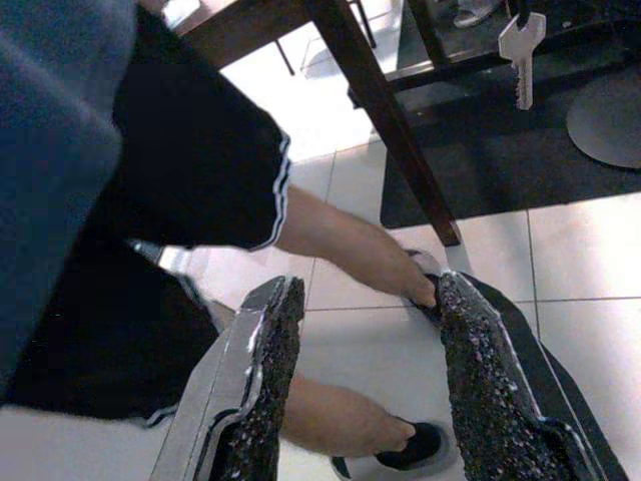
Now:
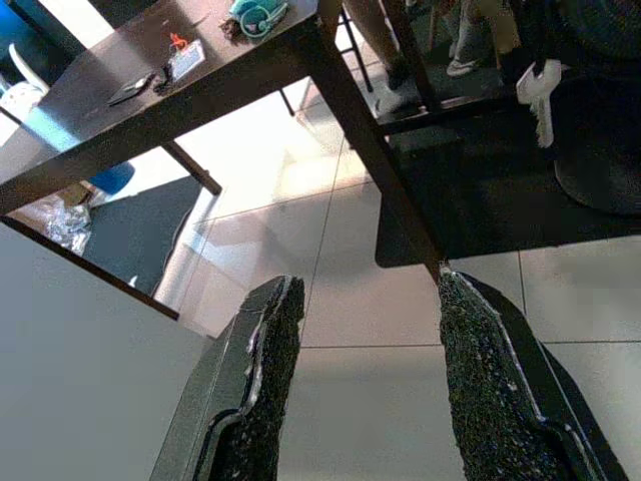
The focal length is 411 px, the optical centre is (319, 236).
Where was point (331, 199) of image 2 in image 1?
[334, 160]
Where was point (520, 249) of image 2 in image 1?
[529, 207]
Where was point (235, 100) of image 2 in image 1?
[233, 54]
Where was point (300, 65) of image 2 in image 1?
[301, 13]
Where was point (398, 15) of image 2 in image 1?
out of view
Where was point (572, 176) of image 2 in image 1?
[585, 131]
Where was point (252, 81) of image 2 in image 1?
[251, 32]
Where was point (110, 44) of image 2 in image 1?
out of view
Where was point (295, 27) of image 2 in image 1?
out of view
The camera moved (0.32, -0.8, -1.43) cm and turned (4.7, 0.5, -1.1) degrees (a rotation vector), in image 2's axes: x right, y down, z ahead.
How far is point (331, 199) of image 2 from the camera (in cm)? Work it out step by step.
Same point in image 1: (334, 160)
Lens distortion: small
Corrected for the turn = (334, 160) rotated by (-4.7, -0.5, 1.1) degrees = (331, 195)
Shift in y = 195 − 199 = -4 px, too small to triangulate
Depth by eye ≈ 124.0 cm
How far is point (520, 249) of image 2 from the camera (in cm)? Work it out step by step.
Same point in image 1: (529, 207)
Lens distortion: small
Corrected for the turn = (529, 207) rotated by (-4.7, -0.5, 1.1) degrees = (524, 245)
Shift in x = 524 − 520 = 4 px, too small to triangulate
Depth by eye ≈ 86.8 cm
